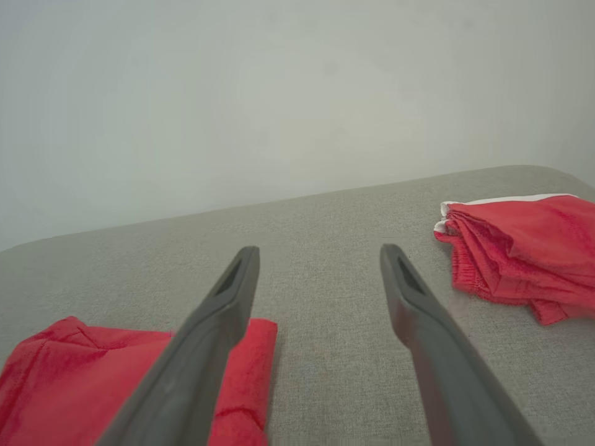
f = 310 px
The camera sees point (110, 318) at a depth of 12.6 inches.
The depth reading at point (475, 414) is 2.0 inches.
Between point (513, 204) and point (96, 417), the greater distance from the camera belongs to point (513, 204).
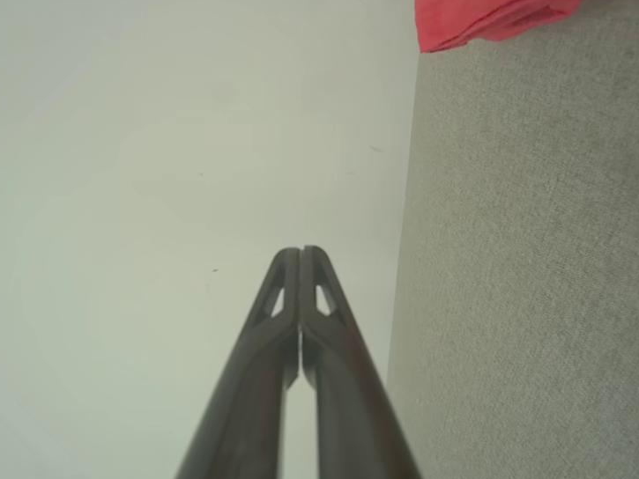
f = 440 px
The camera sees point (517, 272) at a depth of 8.8 inches.
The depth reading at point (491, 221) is 9.9 inches.
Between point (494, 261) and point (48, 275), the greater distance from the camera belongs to point (48, 275).
